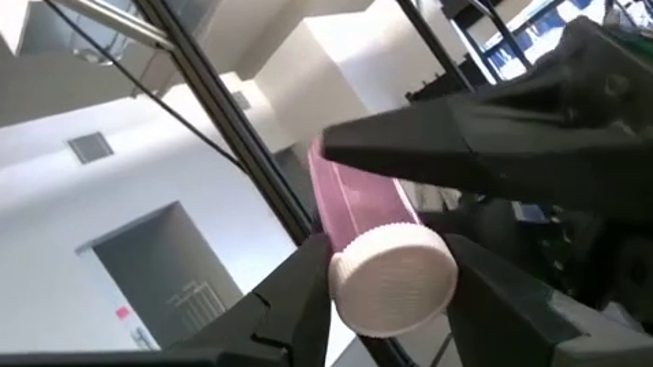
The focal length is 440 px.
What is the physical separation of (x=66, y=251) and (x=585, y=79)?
3.484 m

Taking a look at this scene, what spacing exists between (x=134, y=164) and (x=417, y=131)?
3.814 metres

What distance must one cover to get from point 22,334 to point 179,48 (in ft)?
9.138

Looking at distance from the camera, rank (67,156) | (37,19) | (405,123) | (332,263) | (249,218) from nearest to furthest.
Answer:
1. (332,263)
2. (405,123)
3. (37,19)
4. (67,156)
5. (249,218)

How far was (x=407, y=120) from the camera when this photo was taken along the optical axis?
127mm

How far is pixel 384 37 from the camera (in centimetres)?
427.2

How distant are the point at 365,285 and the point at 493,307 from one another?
25mm

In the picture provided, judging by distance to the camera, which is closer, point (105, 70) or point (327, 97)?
point (105, 70)

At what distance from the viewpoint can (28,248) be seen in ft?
9.718

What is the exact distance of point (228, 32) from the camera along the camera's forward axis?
3947mm

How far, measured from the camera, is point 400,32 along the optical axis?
4.291 m

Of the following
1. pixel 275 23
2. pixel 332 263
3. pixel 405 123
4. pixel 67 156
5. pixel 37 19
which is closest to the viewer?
pixel 332 263

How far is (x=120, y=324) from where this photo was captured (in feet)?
9.873

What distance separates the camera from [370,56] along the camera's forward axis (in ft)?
13.369

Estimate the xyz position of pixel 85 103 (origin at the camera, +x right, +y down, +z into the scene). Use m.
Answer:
(-1.878, -0.631, 3.592)

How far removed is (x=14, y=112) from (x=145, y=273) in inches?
55.98

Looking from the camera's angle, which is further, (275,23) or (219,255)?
(275,23)

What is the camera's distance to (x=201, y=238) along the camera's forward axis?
141.98 inches

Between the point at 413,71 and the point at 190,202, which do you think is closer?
the point at 190,202

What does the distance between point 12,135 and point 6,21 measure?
3.452ft

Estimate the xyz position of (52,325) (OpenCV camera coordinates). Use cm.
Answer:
(-167.9, 87.6, 282.7)

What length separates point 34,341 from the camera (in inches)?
107.92

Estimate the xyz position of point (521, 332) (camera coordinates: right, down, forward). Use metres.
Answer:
(0.030, 0.023, 0.065)
